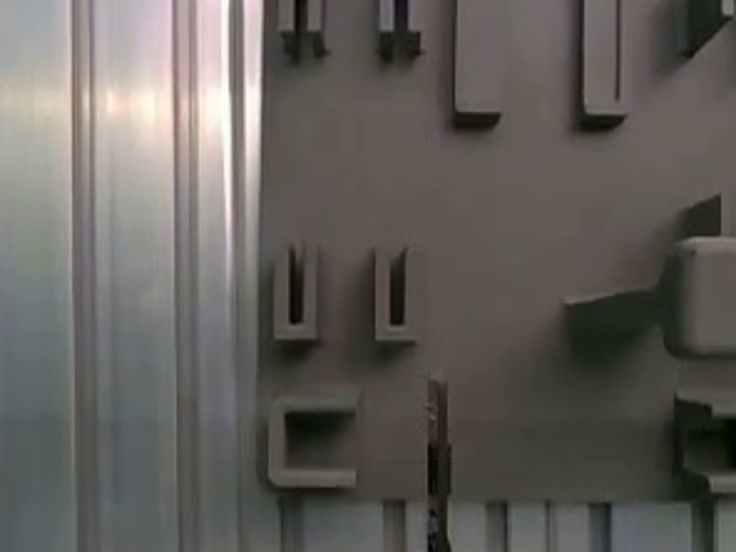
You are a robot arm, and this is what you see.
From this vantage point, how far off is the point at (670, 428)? 36.7 centimeters.
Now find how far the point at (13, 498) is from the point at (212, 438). 8.0 centimeters.
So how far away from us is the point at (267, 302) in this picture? 37.4 centimeters.
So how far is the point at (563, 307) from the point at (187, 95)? 16.4 centimeters.
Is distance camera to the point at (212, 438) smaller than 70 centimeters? Yes.
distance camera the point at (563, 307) 37.1 centimeters.
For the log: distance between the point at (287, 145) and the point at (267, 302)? 5.9 centimeters.
